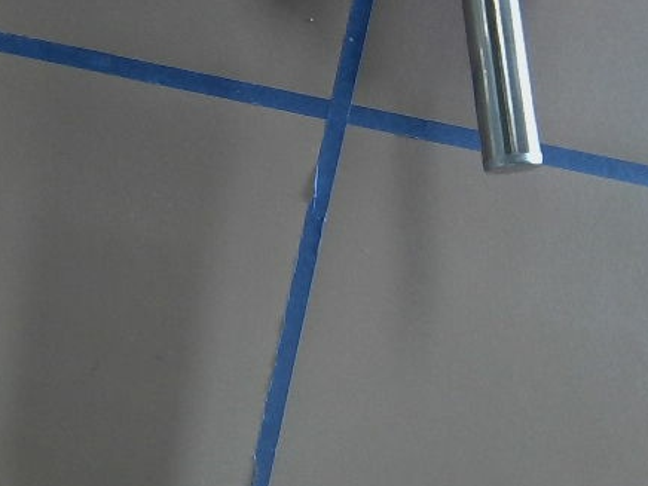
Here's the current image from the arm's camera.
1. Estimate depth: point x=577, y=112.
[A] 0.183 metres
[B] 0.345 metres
B
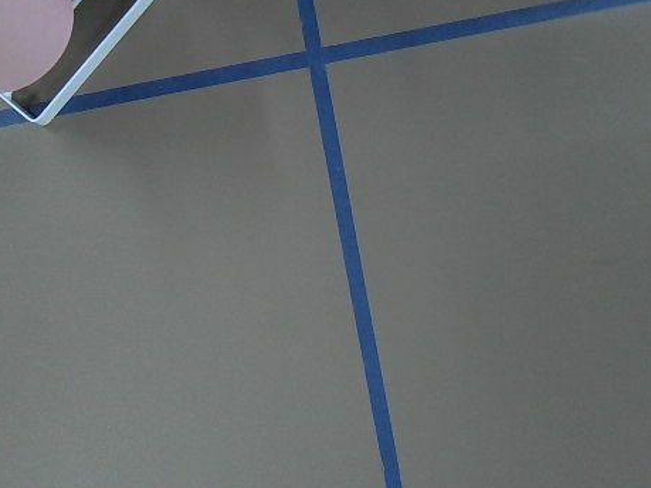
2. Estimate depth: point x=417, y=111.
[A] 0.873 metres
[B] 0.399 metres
B
